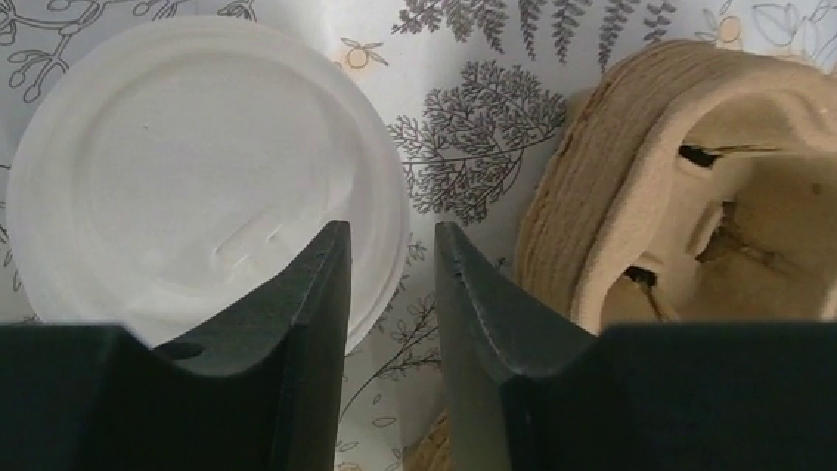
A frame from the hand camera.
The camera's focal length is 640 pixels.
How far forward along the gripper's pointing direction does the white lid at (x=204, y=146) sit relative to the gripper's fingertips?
38 mm
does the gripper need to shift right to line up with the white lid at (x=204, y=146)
No
